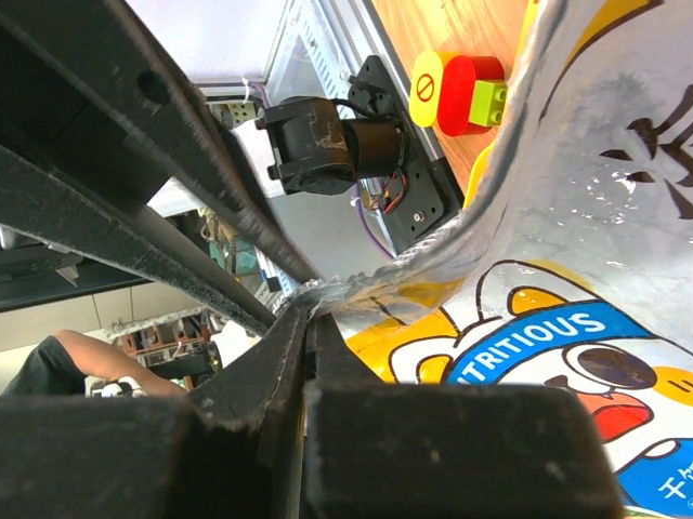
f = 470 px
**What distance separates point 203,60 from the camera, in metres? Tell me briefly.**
Close to 0.700 m.

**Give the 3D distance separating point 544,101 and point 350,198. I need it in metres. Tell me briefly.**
0.526 m

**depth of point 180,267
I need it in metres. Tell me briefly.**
Point 180,267 sits about 0.132 m away.

